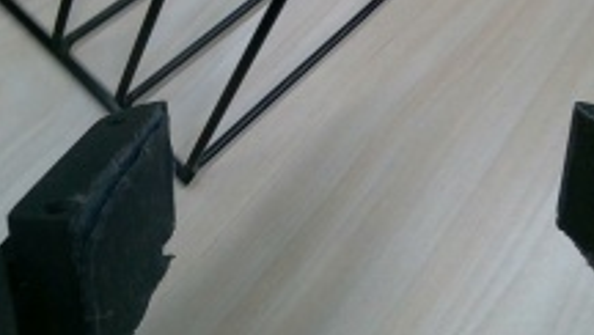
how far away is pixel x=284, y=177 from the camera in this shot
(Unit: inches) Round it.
8 in
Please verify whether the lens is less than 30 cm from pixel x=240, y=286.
yes
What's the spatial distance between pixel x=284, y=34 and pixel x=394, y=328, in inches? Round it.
4 in
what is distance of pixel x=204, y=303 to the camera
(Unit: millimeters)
186 mm
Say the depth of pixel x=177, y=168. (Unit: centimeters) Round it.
20 cm
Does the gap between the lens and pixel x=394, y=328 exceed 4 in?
yes
